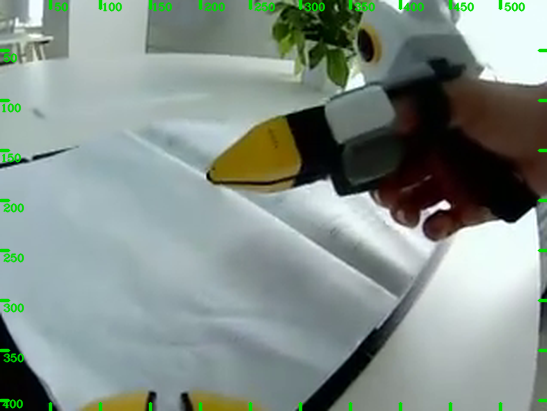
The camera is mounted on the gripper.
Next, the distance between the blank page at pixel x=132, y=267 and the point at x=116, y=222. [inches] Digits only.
1.8
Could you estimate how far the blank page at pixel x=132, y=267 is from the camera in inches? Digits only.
7.4
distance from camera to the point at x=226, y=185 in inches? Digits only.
7.3
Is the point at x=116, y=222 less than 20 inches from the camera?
Yes.
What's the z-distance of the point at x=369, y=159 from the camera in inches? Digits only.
6.9
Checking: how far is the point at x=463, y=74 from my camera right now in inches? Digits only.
6.5
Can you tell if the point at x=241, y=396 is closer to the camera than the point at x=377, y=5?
Yes.
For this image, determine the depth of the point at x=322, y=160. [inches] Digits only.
6.9
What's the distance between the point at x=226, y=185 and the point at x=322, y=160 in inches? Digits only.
2.0
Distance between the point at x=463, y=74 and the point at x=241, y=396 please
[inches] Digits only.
7.4
